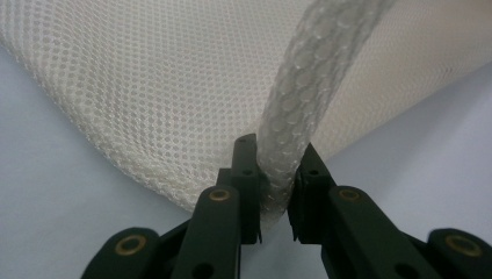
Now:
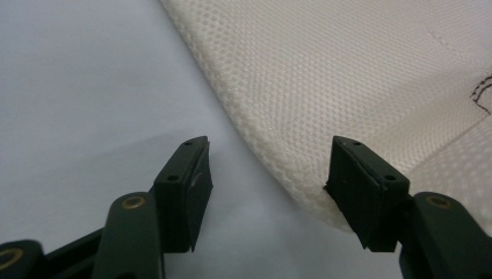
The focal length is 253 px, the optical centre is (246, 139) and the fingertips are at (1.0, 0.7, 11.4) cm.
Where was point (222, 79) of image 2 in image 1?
[80, 114]
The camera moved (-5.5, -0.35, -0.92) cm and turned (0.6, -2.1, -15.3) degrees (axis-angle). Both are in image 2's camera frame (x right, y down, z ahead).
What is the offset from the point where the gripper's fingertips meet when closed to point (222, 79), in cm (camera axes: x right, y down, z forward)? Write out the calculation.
Match in image 1: (80, 114)
Lens distortion: small
Corrected for the turn = (80, 114) rotated by (-0.6, 2.1, 15.3) degrees = (105, 77)
Disparity in x = 105 - 222 = -117 px
Pixels from centre = 105 - 246 = -141 px
Depth = (focal length × move right - pixels from centre × move ahead) / disparity = (253 × (-5.5) - (-141) × (-0.92)) / (-117) = (-1391.5 - 129.72) / (-117) = -1521.22 / (-117) = 13.0 cm
Right of the camera = (x - centre x) × depth / focal length = (222 - 246) × 13.0 / 253 = -1.2 cm
Down from the camera = (y - centre y) × depth / focal length = (79 - 139) × 13.0 / 253 = -3.1 cm
Offset = (right, down, depth) - fingertips = (-1.2, -3.1, 13.0) - (1.0, 0.7, 11.4) = (-2.2, -3.8, 1.6) cm
Between the fingers? no
